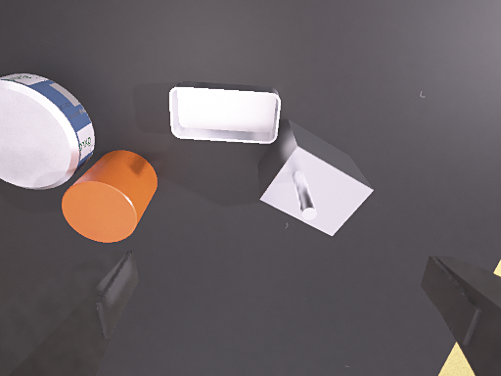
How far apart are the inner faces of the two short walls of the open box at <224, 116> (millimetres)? Approx. 77 millimeters.
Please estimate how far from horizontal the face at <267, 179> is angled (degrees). Approx. 89°.
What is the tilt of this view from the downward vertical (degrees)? Approx. 29°.
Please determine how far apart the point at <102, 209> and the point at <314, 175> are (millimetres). Approx. 155 millimeters.
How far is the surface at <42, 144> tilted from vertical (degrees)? Approx. 90°.
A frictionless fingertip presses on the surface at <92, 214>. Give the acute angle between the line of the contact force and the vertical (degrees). Approx. 0°.
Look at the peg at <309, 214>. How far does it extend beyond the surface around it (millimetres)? Approx. 46 millimeters.
